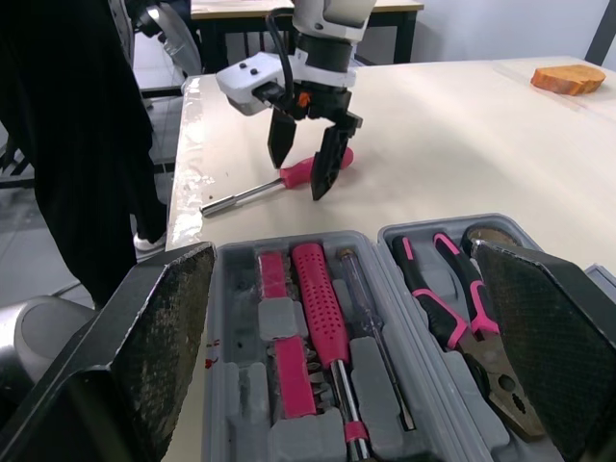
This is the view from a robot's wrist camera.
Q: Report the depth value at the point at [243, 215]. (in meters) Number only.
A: 0.347
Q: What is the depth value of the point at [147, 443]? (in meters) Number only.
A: 0.062
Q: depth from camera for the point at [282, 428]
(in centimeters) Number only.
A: 18.8
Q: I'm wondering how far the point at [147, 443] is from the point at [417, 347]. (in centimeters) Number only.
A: 18.2
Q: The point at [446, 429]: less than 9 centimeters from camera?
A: no
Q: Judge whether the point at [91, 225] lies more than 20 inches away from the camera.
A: yes
